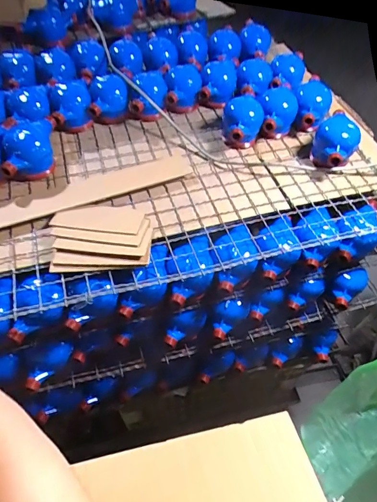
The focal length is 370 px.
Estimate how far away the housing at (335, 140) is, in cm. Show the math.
Edges: (336, 112), (336, 167)
Actual size: about 11.1 cm
Apparent size = 167 - 112 = 55 px
Depth = focal length * actual size / apparent size = 370 * 11.1 / 55 = 74.7 cm
